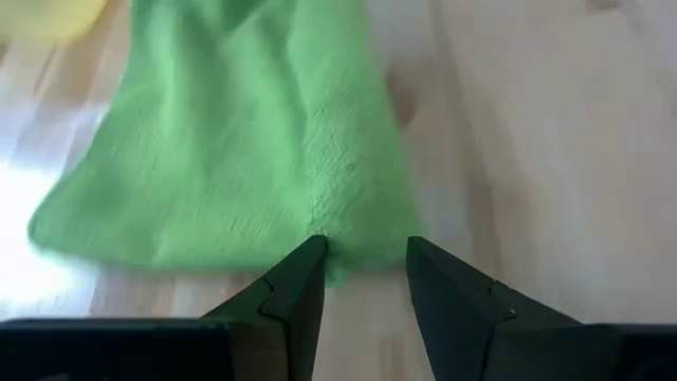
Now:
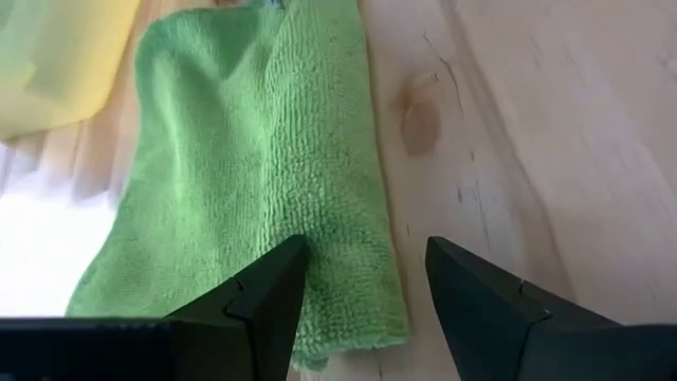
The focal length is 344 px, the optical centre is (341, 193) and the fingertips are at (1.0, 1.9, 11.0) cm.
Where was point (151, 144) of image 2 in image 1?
[139, 78]
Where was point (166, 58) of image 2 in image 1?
[169, 1]
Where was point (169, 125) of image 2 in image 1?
[161, 63]
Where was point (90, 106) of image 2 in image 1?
[72, 27]
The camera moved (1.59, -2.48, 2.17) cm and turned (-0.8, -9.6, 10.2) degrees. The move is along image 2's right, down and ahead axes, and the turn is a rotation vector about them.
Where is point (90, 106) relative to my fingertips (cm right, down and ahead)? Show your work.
Match in image 1: (72, 27)
Lens distortion: small
Without the rotation = (72, 27) rotated by (0.8, 9.6, -10.2) degrees = (132, 80)
Disparity in x = 132 − 90 = 42 px
Pixels from centre = 132 − 341 = -209 px
Depth = (focal length × move right − pixels from centre × move ahead) / disparity = (344 × 1.59 − (-209) × 2.17) / 42 = (546.96 − (-453.53)) / 42 = 1000.49 / 42 = 23.8 cm
Right of the camera ≈ -17.6 cm
Down from the camera ≈ -6.1 cm
From the fingertips = (right, down, depth) − fingertips = (-17.6, -6.1, 23.8) − (1.0, 1.9, 11.0) = (-18.6, -8.0, 12.8) cm
Between the fingers? no
